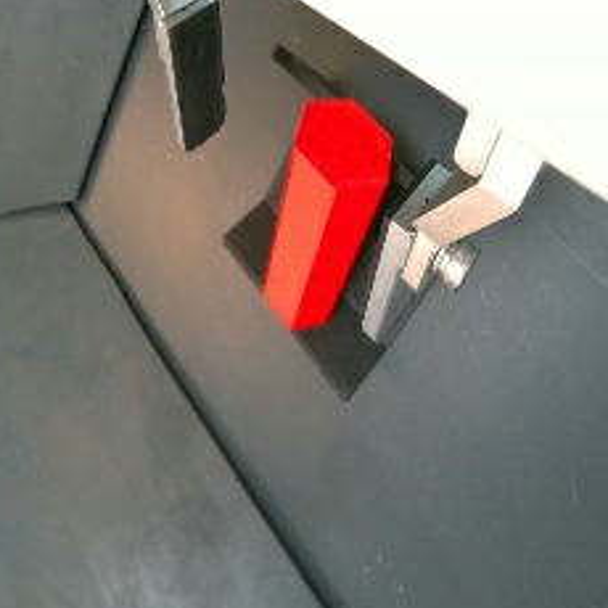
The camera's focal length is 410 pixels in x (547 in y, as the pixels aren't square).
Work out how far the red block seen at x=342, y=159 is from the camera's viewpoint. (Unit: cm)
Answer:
approximately 19.0 cm
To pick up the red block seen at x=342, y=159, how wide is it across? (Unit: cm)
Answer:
approximately 4.5 cm
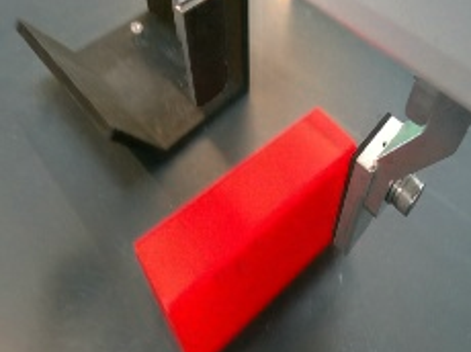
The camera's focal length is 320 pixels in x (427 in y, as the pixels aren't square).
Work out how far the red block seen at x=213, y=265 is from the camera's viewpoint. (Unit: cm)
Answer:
approximately 11.9 cm
